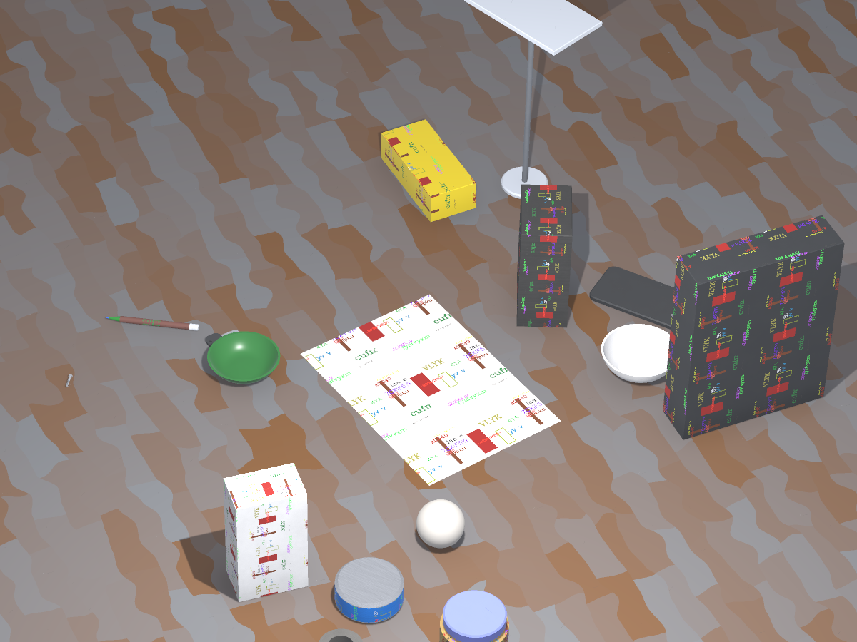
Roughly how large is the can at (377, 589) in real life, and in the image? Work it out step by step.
Physical size ≈ 8.4 cm
Edges: (334, 589), (403, 589)
Size in pixels = 403 - 334 = 69 px
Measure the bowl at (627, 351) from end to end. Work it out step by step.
Physical size ≈ 8.8 cm
Edges: (601, 349), (667, 355)
Size in pixels = √((667 - 601)² + (355 - 349)²) = 66 px
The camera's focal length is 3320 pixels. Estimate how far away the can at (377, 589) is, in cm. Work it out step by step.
Depth = focal length × physical size / size in pixels = 3320 × 8.4 / 69 = 404.2 cm
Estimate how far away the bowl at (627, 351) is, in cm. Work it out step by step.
Depth = focal length × physical size / size in pixels = 3320 × 8.8 / 66 = 442.7 cm
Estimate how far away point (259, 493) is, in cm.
399.3
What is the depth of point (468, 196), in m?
4.616
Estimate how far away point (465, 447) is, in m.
4.288
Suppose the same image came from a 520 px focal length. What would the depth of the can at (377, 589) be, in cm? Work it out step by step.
Depth = focal length × physical size / size in pixels = 520 × 8.4 / 69 = 63.3 cm
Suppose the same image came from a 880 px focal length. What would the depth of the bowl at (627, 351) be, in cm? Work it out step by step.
Depth = focal length × physical size / size in pixels = 880 × 8.8 / 66 = 117.3 cm
